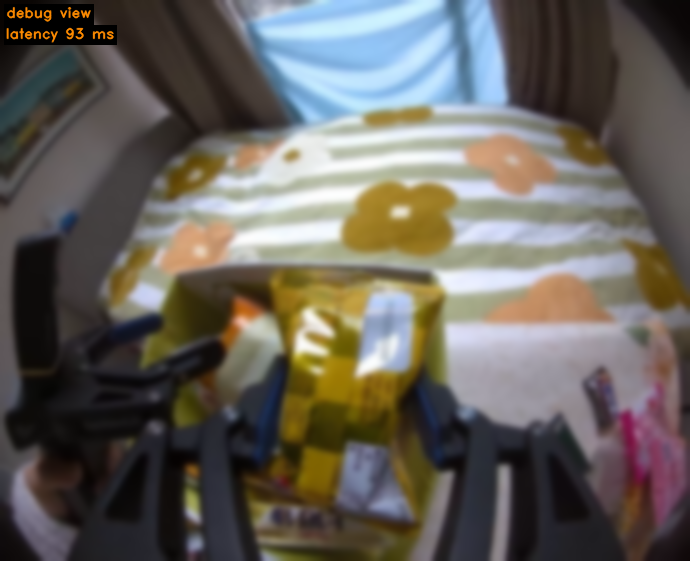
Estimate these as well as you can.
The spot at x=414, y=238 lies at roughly 54.9cm from the camera.
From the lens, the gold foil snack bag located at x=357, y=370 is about 9.7cm away.
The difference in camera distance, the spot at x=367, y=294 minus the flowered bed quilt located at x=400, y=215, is -47.0cm.
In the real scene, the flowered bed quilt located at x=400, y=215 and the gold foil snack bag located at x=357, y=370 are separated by 54.6cm, point to point.
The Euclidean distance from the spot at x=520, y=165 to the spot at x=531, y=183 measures 7.4cm.
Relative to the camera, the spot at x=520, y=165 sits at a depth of 55.1cm.
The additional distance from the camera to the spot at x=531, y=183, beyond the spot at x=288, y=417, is 42.6cm.
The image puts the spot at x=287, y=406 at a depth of 9.6cm.
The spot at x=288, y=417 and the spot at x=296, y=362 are 2.3cm apart.
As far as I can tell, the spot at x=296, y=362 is 10.3cm from the camera.
